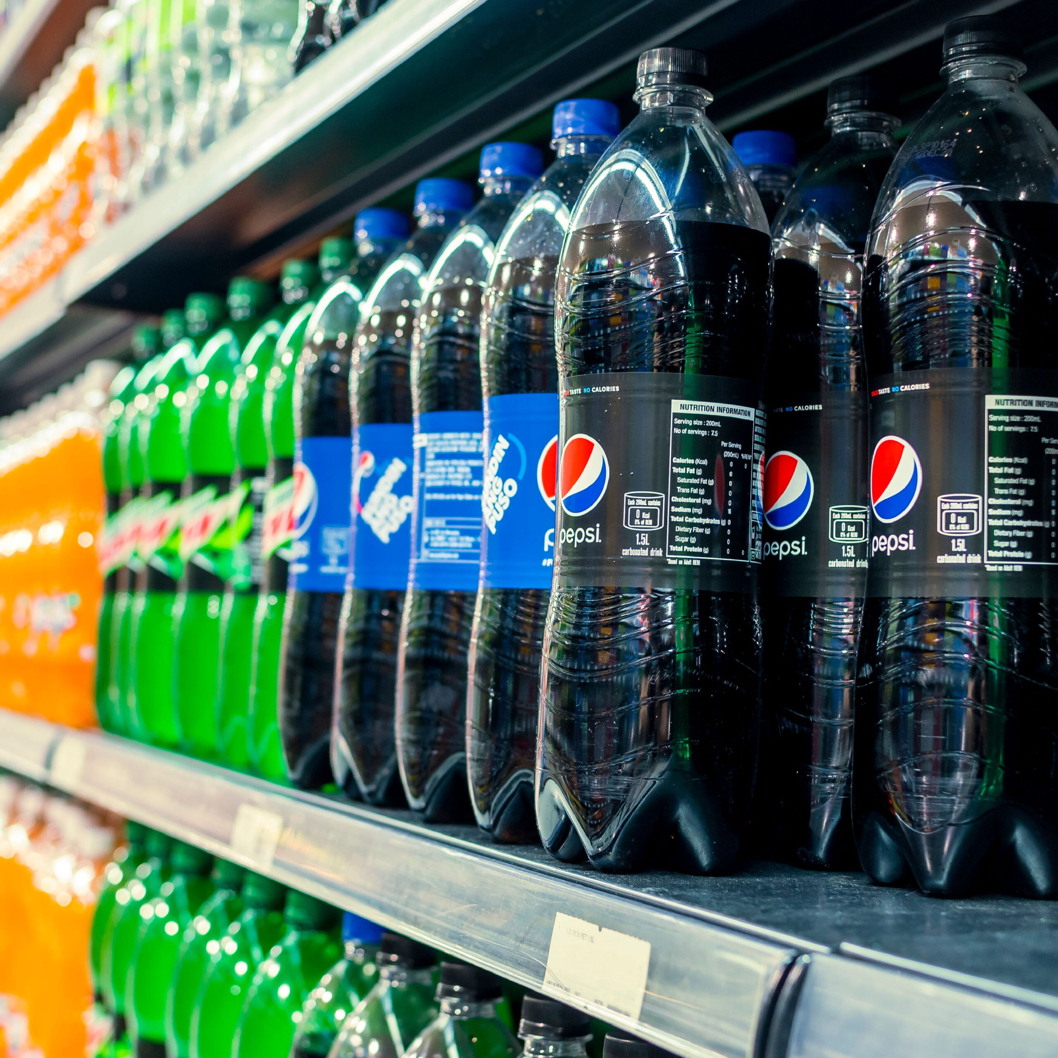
For the pepsi bottle near <656, 499>, the width is 2.9 in.
The estimated length of the blue bottle cap near <585, 119> is 1.2 in.
The overall length of the green soda bottle near <276, 523> works out to 12.2 in.
